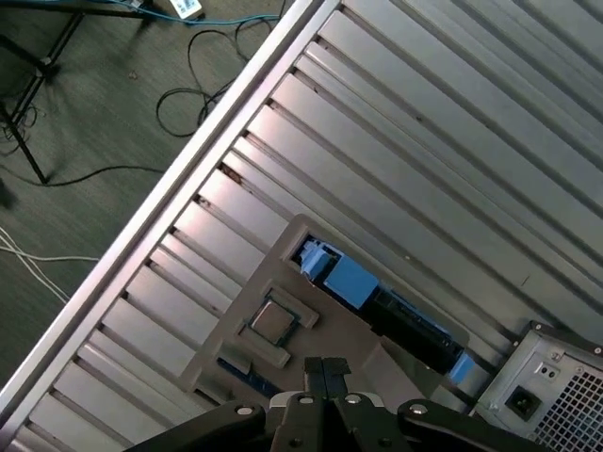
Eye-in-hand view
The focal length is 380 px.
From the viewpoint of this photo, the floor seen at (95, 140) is 1179 mm away.
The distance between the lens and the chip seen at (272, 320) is 355 mm.
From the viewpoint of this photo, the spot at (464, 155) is 382 mm away.
